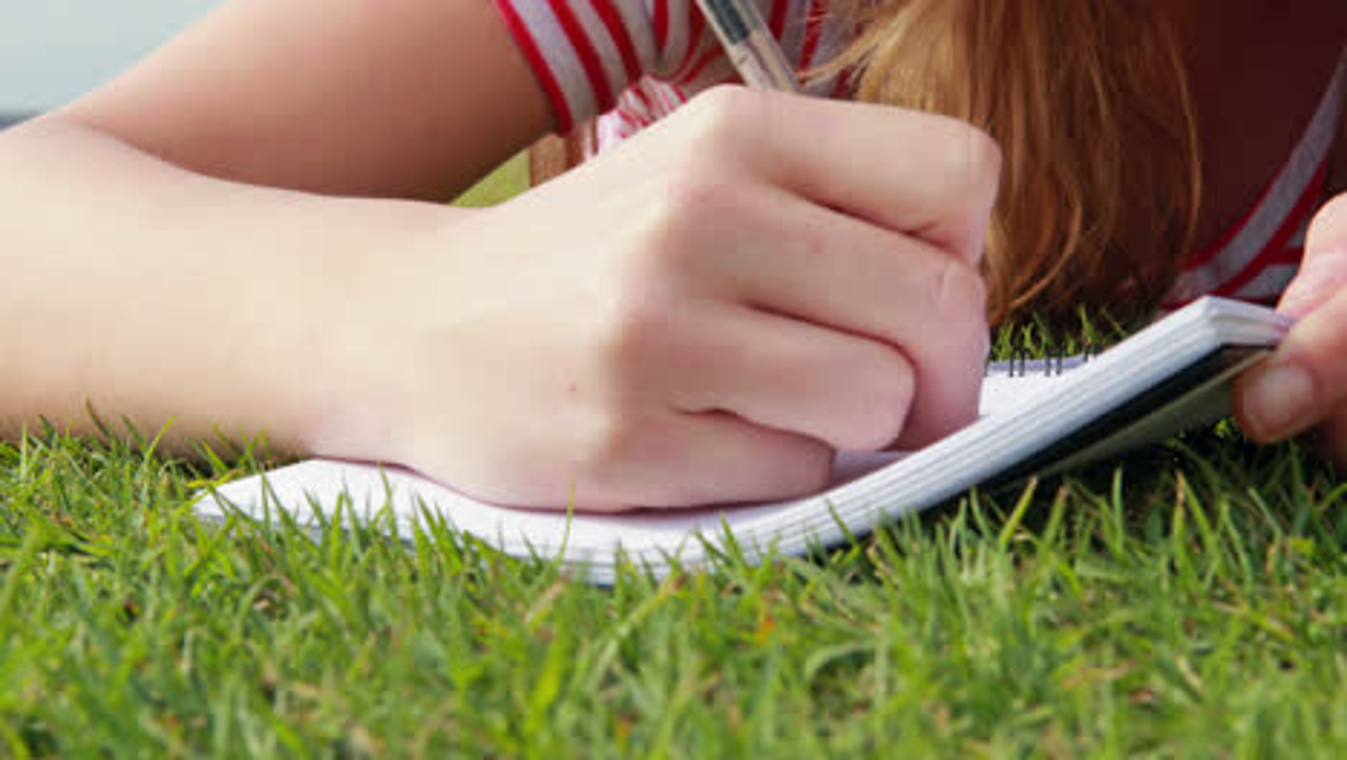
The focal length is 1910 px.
What's the range from the camera to the notebook at pixel <862, 487>, in mm?
Approx. 306 mm

